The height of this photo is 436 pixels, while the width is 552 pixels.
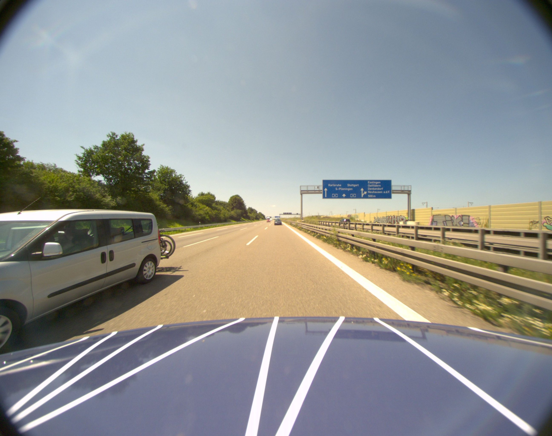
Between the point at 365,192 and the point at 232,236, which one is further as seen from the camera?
the point at 365,192

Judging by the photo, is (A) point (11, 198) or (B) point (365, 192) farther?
(B) point (365, 192)

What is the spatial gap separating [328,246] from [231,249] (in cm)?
539

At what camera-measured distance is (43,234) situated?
3.25m

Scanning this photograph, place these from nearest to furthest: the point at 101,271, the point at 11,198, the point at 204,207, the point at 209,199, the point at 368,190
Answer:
the point at 101,271 → the point at 11,198 → the point at 368,190 → the point at 204,207 → the point at 209,199

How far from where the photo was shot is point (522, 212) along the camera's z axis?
22272mm

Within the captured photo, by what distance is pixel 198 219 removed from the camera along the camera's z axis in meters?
44.2

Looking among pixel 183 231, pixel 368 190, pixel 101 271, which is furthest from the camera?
pixel 368 190

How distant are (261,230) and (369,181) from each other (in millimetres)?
26840

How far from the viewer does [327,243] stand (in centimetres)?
1182

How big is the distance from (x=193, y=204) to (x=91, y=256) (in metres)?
45.2

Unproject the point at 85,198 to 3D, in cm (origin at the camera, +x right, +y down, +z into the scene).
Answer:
(-1917, -212, 1936)

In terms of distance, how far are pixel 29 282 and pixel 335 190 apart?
40.9 metres

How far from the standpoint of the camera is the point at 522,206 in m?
22.2

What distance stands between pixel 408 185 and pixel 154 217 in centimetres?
4836

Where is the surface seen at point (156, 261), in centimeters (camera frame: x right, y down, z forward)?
(-334, 114, 538)

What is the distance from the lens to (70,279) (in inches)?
120

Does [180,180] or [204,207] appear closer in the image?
[180,180]

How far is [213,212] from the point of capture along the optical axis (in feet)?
182

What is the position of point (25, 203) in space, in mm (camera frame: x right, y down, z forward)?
(-19193, -1280, 14762)

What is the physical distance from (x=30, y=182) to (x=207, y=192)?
63.1m

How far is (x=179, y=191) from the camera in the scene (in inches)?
1562

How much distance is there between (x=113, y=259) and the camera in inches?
152
